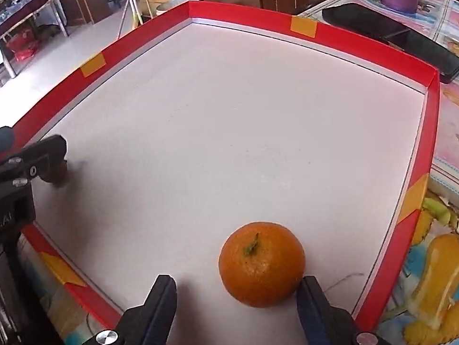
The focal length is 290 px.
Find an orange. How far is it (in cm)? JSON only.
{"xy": [262, 259], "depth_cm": 10.5}
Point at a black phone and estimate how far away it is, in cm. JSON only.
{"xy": [351, 16], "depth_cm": 26.3}
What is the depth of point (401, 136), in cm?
16.7
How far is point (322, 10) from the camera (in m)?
0.27
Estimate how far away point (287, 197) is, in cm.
15.0
